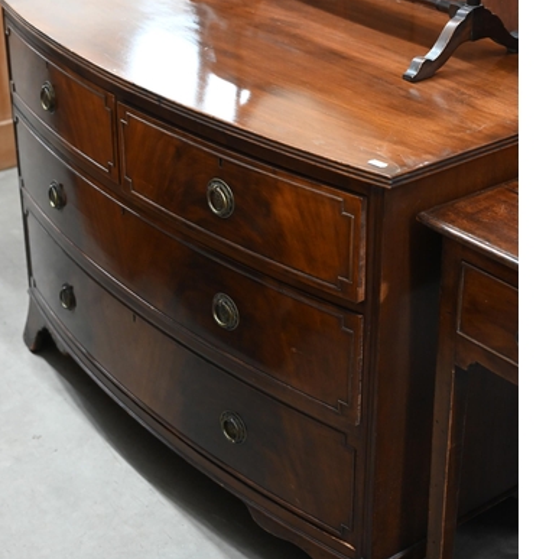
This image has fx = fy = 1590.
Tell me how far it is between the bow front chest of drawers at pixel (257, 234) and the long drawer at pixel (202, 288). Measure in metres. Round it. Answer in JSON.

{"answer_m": 0.2}

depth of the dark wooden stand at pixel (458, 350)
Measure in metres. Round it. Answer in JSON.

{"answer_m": 2.3}

